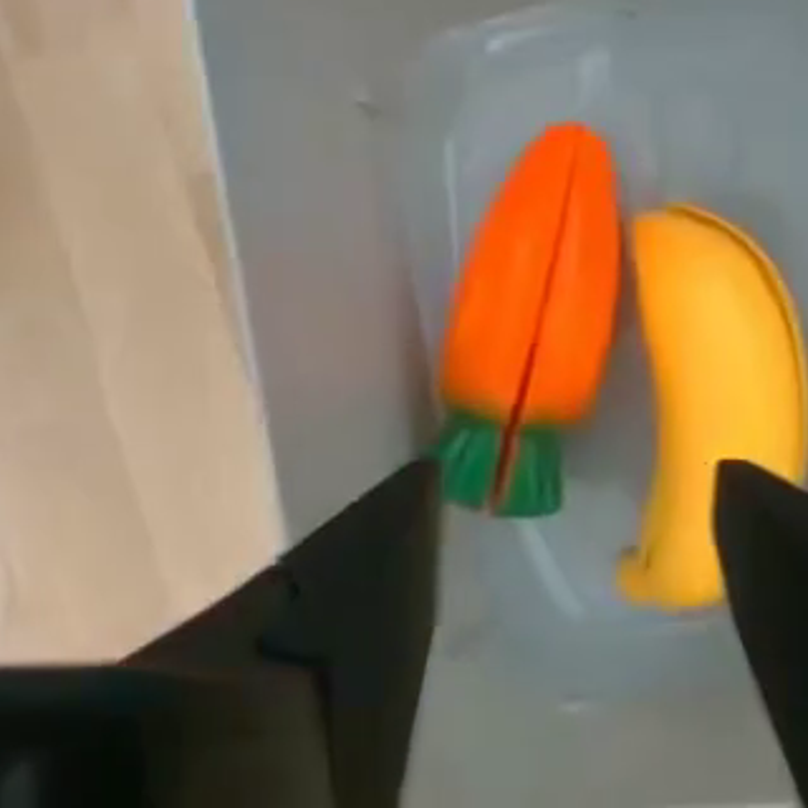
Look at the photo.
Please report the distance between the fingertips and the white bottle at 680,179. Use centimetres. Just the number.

no white bottle in view

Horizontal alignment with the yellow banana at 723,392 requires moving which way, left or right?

right

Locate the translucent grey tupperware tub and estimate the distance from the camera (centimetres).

266,228, 16.0 centimetres

